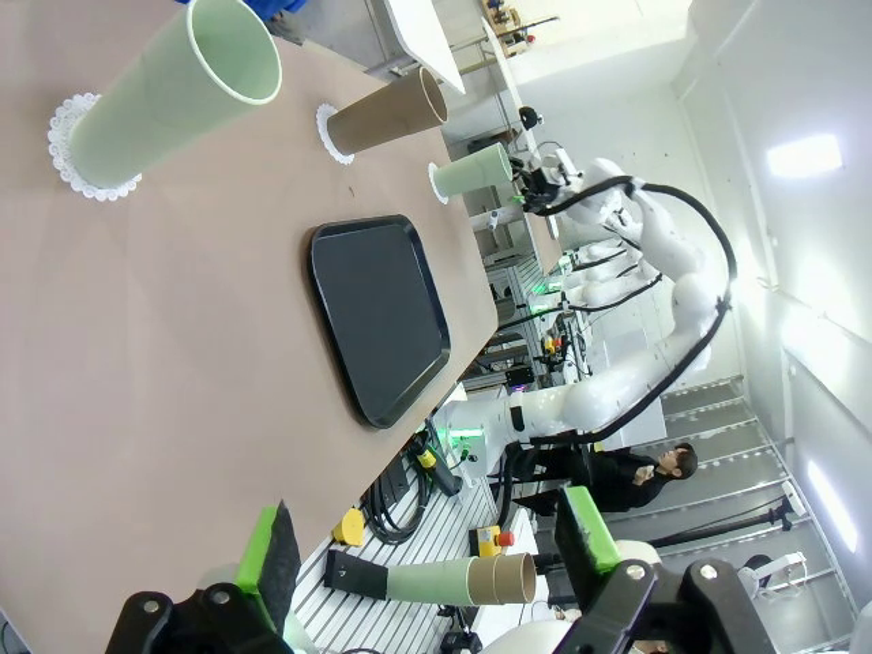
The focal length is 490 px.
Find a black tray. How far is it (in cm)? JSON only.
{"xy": [368, 265], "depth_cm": 67.6}
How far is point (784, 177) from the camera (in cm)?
282.7
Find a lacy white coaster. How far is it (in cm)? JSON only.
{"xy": [68, 115], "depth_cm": 27.9}
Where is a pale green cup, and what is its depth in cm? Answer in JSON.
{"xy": [483, 169], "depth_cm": 99.9}
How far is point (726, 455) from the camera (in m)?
4.13
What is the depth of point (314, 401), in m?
0.51
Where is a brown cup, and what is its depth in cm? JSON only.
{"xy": [406, 108], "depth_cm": 59.9}
